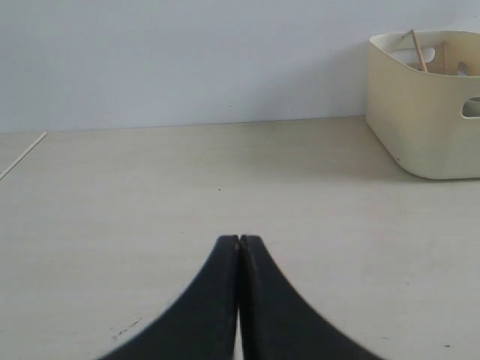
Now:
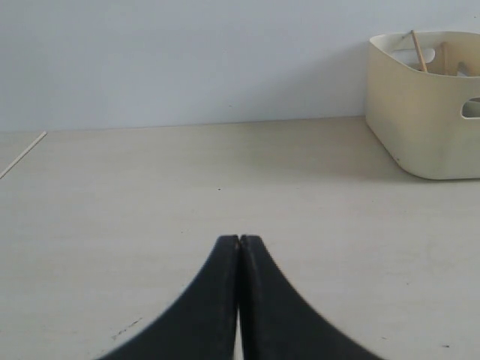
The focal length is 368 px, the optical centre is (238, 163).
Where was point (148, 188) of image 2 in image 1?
[148, 189]
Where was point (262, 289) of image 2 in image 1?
on the gripper
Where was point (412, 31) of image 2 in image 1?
[411, 30]
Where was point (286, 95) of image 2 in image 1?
[286, 95]
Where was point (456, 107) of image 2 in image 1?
[456, 107]
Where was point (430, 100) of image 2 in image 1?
[430, 99]
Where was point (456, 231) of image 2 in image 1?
[457, 231]
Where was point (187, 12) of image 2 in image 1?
[186, 12]
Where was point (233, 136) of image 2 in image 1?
[233, 136]
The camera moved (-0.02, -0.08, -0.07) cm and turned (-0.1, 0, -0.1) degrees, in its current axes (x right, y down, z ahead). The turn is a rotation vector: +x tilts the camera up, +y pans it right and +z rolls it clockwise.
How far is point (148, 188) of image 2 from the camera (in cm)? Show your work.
Same point in image 1: (148, 189)
Lens distortion: small
Corrected for the turn = (148, 189) rotated by (0.1, 0, 0.1) degrees = (148, 188)
Shift in x = 148 − 148 = 0 px, too small to triangulate
Depth ≈ 53.3 cm
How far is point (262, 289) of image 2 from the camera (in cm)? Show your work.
Same point in image 1: it moves with the camera, so can't triangulate
Depth ≈ 8.3 cm
